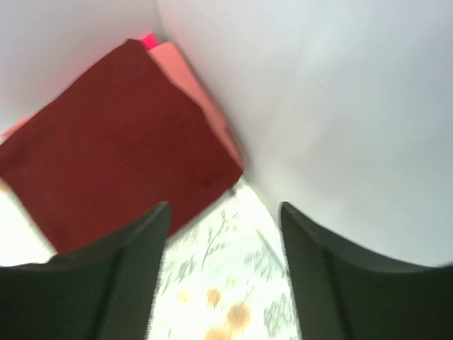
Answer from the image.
1. What's the depth to the maroon cloth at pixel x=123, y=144? Reply in plain English.
About 31.1 centimeters.
2. The maroon cloth, left or right of the fingertips, and how much? Reply in plain English.
It comes to 11.5 centimeters to the left.
